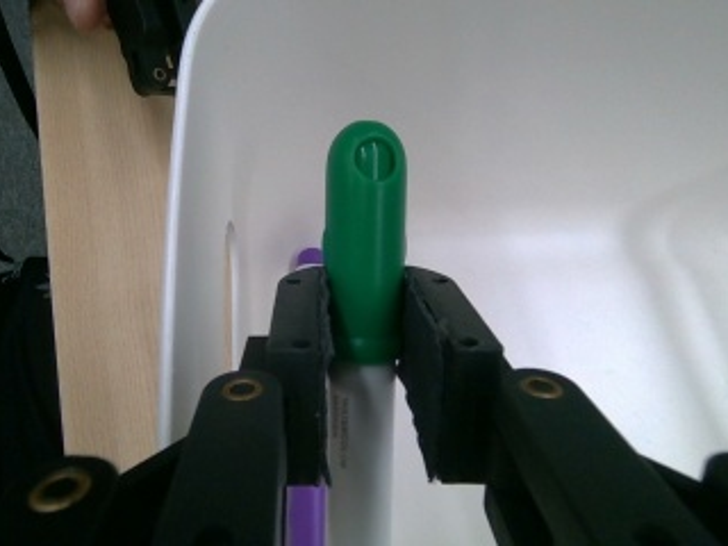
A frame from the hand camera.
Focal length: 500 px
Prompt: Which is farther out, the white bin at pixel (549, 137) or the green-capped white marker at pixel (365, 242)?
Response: The white bin

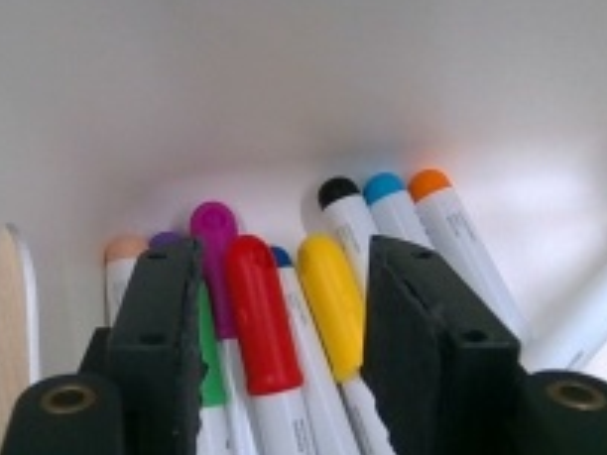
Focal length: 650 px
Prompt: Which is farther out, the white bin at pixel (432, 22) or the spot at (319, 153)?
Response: The spot at (319, 153)

